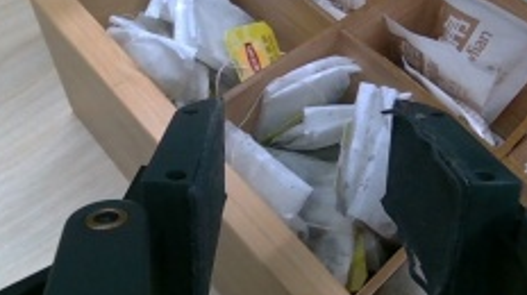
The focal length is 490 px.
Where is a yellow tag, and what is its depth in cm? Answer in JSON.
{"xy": [248, 39], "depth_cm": 18.8}
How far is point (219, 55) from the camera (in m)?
0.178
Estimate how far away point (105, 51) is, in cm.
16.4
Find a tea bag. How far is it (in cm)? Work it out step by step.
Location: (312, 87)
Opposite edges: (259, 117), (352, 61)
Apparent size = √((352 − 259)² + (117 − 61)²) = 109 px
True size ≈ 4.0 cm
Distance from the camera = focal length × true size ÷ apparent size = 490 × 4.0 ÷ 109 = 18.0 cm
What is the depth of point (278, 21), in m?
0.206
